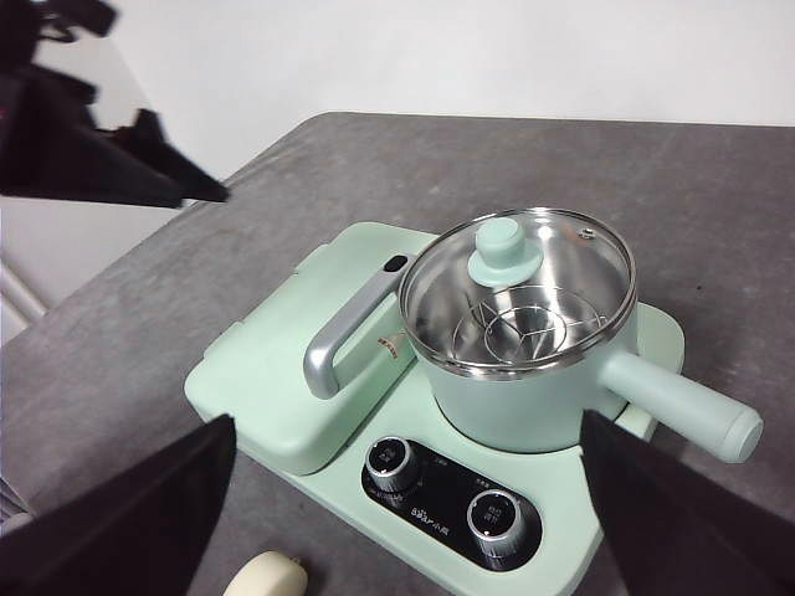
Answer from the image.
the smooth bun horizontal side vs hand ... Left.
the smooth bun vert. offset from the tool axis, wrist cam ... 24.5 centimeters down.
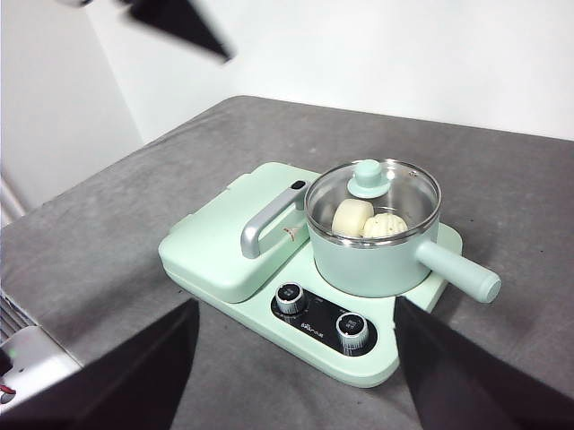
the steamer horizontal side vs hand ... Right.
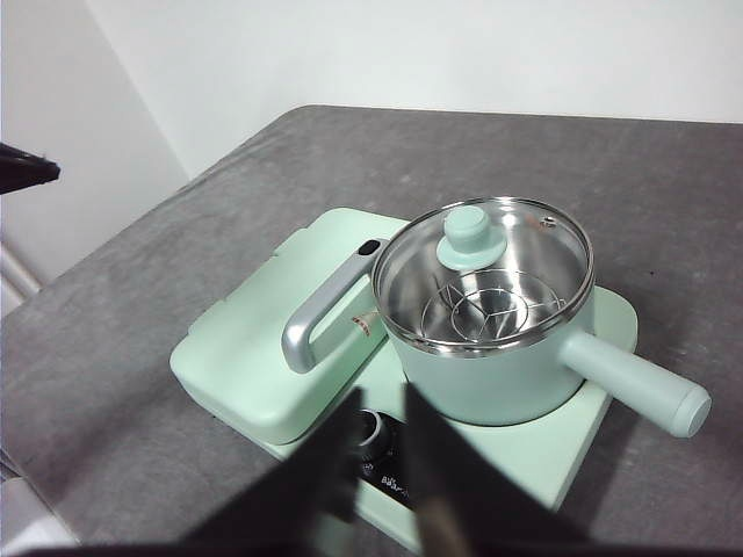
the long handle horizontal side vs hand ... Right.
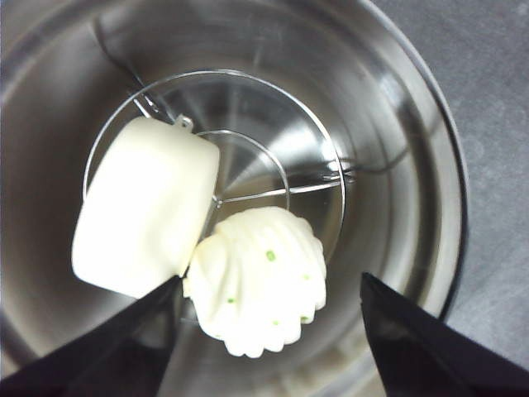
the smooth rounded cream-white block bun @ (144, 211) horizontal side vs hand ... Left.
